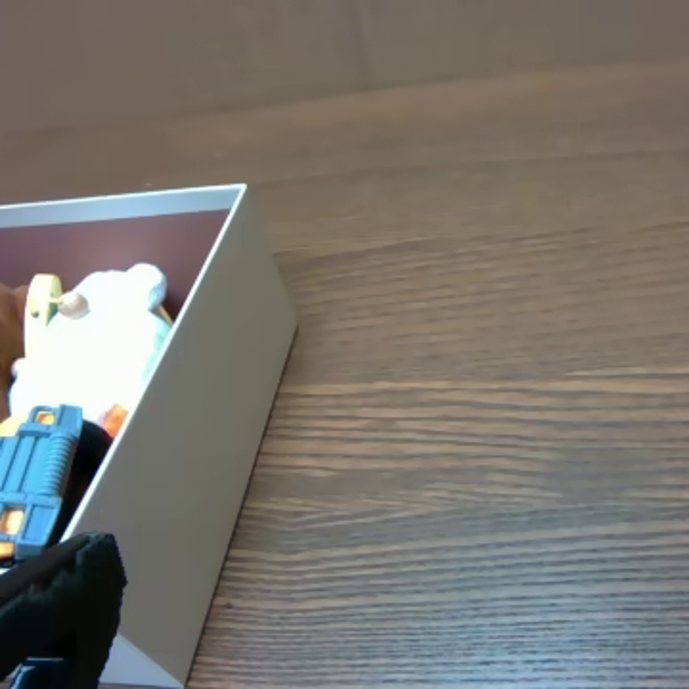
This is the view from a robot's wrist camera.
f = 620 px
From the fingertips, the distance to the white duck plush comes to nine inches.
